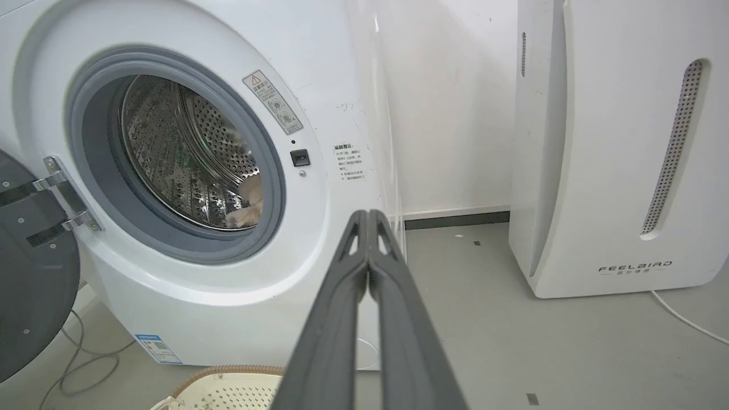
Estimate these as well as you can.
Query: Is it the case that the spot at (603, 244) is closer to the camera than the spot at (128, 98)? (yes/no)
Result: No
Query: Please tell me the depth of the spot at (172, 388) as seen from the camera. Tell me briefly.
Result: Roughly 24.4 in.
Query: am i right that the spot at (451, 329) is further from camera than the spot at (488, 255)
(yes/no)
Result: No
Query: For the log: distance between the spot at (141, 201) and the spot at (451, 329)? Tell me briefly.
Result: Around 27.3 in.
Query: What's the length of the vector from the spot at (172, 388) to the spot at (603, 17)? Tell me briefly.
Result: About 41.8 in.
